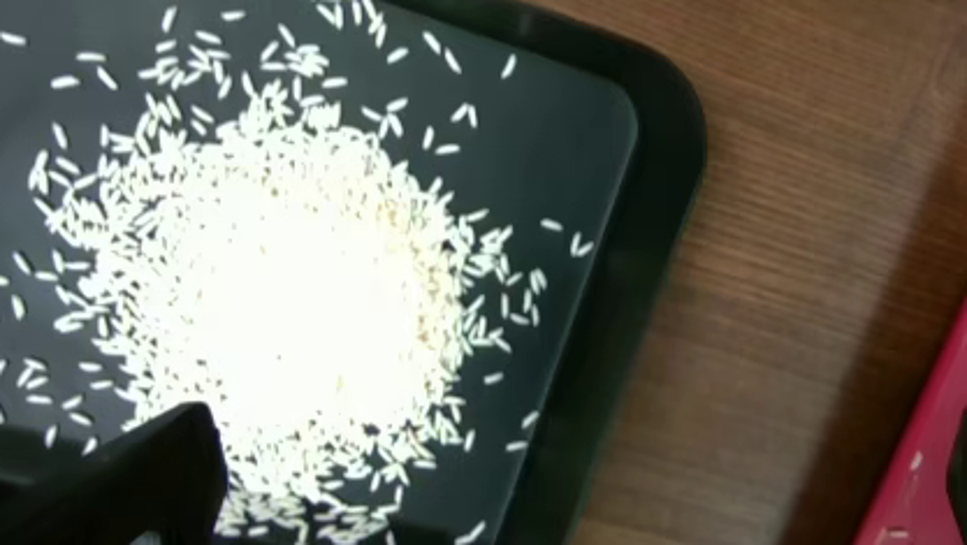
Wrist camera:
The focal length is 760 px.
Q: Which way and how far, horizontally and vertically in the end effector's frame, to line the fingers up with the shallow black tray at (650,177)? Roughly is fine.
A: Right: 0.02 m, then down: 0.02 m.
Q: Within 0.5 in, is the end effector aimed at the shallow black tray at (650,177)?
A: no
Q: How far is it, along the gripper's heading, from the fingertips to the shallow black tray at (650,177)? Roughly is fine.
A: Approx. 0.12 m.
